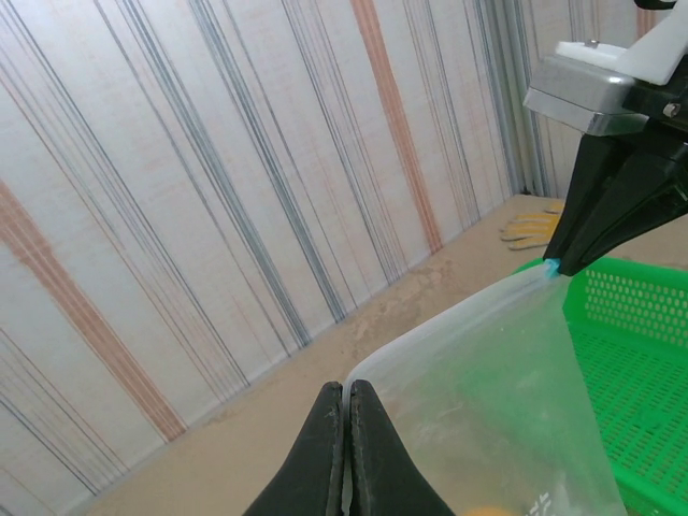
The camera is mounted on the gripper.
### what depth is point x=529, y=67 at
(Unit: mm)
It's roughly 849 mm from the lens.

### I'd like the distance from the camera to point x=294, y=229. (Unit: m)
Estimated at 0.733 m.

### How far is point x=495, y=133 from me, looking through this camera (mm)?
Maybe 931 mm.

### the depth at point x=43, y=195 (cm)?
It's roughly 54.3 cm from the lens.

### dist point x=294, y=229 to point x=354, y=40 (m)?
Approximately 0.341 m.

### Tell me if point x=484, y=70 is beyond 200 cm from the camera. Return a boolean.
false

